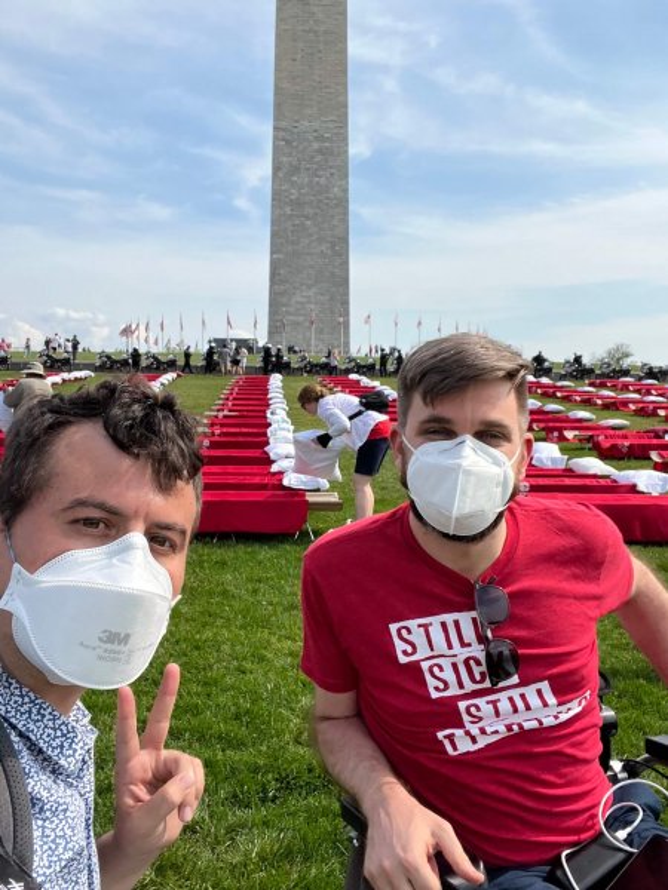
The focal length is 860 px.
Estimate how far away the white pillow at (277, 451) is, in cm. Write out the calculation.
Opposite edges: (264, 450), (294, 447)
Actual span ≈ 38.4 cm
Span in the image = √((294 - 264)² + (450 - 447)²) = 30 px
Distance = focal length · actual span / span in the image = 860 · 38.4 / 30 = 1100.8 cm
